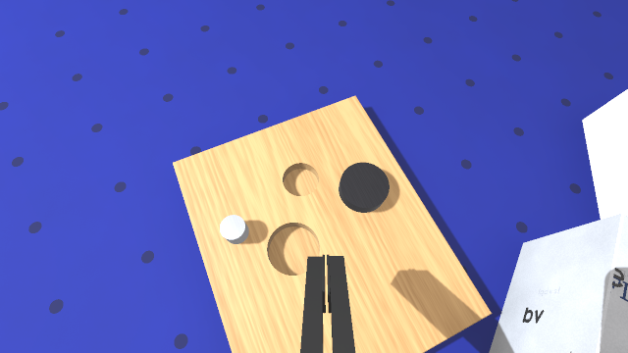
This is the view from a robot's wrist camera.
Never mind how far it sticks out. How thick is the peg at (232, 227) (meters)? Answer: 0.015 m
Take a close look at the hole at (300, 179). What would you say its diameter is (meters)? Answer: 0.025 m
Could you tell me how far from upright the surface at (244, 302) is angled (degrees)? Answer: 90 degrees
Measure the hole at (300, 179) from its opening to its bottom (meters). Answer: 0.010 m
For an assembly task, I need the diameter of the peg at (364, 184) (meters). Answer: 0.033 m
